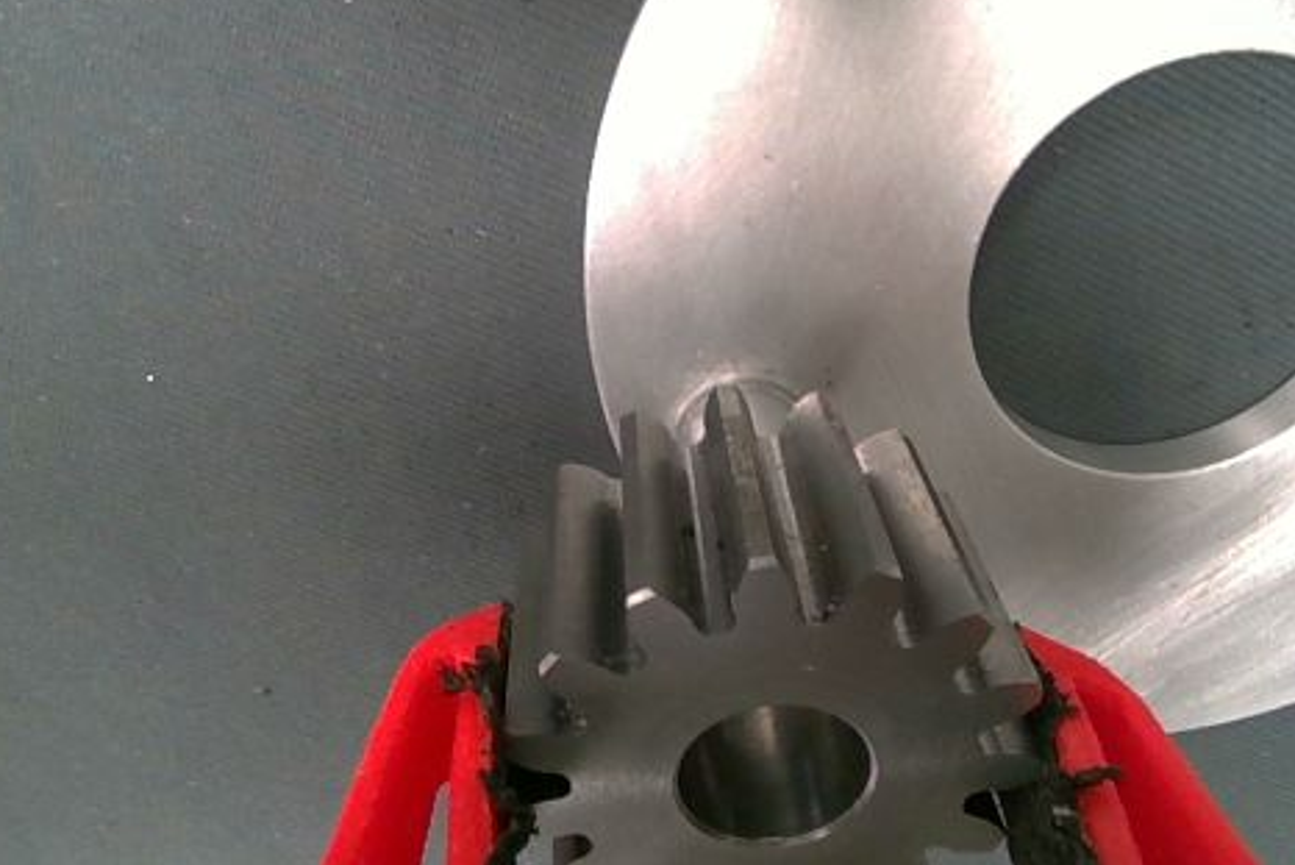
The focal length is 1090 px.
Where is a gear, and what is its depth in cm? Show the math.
Pixel: (771, 671)
Edges: (519, 761), (982, 579)
Size in pixels = √((982 − 519)² + (761 − 579)²) = 497 px
True size ≈ 3.6 cm
Depth = focal length × true size ÷ size in pixels = 1090 × 3.6 ÷ 497 = 7.9 cm
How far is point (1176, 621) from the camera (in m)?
0.137
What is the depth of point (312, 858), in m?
0.165
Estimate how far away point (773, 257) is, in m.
0.115
